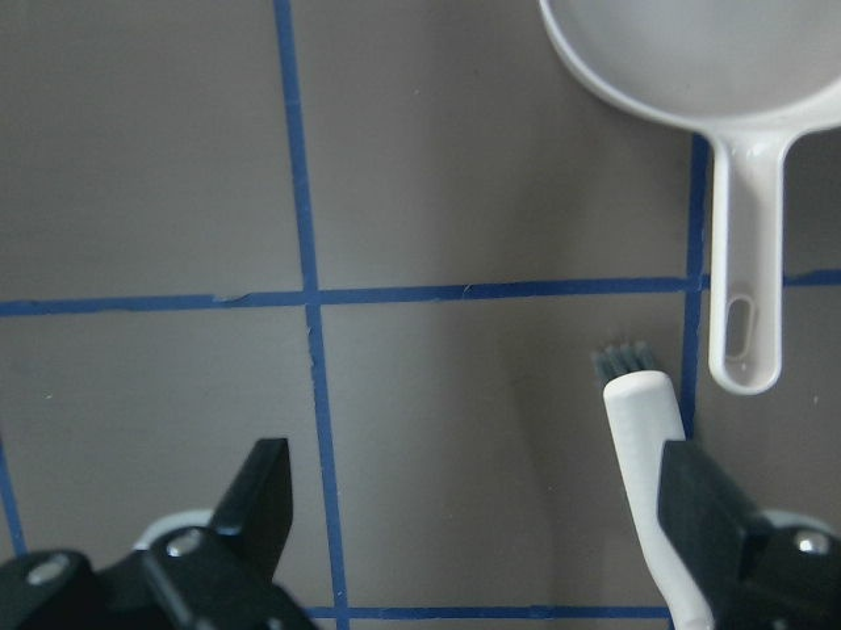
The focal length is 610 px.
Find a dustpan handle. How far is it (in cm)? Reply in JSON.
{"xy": [745, 281], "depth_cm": 30.5}
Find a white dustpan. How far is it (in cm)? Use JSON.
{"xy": [743, 72], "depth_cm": 35.5}
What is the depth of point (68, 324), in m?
0.40
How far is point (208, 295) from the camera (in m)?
0.39
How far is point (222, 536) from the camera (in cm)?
10.1
